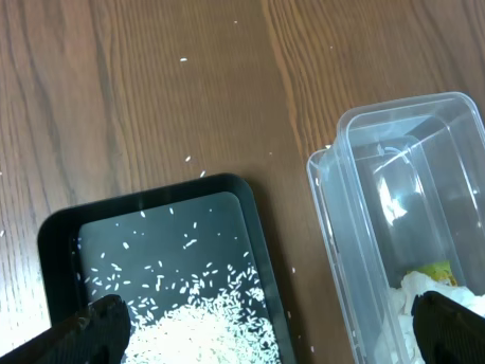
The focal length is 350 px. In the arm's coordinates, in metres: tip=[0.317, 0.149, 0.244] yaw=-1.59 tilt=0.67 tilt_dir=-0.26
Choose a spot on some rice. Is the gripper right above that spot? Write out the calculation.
Rice: at (201, 344)
Where the gripper would land: (218, 273)
Offset right in the image ~ -0.013 m
Offset up in the image ~ -0.065 m
Image right, in the arm's axes = (cos(yaw), sin(yaw)) = (cos(-1.59), sin(-1.59)) = (-0.019, -1.000)
Image up, in the arm's axes = (-sin(yaw), cos(yaw)) = (1.000, -0.019)
Move = offset right * image right + offset up * image up = -0.013 * (-0.019, -1.000) + (-0.065) * (1.000, -0.019) = (-0.065, 0.014) m
New position = tip + move = (0.317, 0.149) + (-0.065, 0.014) = (0.252, 0.163) m
Distance to move = sqrt((-0.065)**2 + 0.014**2) = 0.066 m
Lined up (within 0.02 m)? 0.066 >= 0.02, so no
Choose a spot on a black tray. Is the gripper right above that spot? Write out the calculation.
Black tray: at (60, 238)
Where the gripper would land: (218, 273)
Offset right in the image ~ -0.143 m
Offset up in the image ~ 0.030 m
Image right, in the arm's axes = (cos(yaw), sin(yaw)) = (cos(-1.59), sin(-1.59)) = (-0.019, -1.000)
Image up, in the arm's axes = (-sin(yaw), cos(yaw)) = (1.000, -0.019)
Move = offset right * image right + offset up * image up = -0.143 * (-0.019, -1.000) + 0.030 * (1.000, -0.019) = (0.033, 0.142) m
New position = tip + move = (0.317, 0.149) + (0.033, 0.142) = (0.350, 0.291) m
Distance to move = sqrt(0.033**2 + 0.142**2) = 0.146 m
Lined up (within 0.02 m)? 0.146 >= 0.02, so no
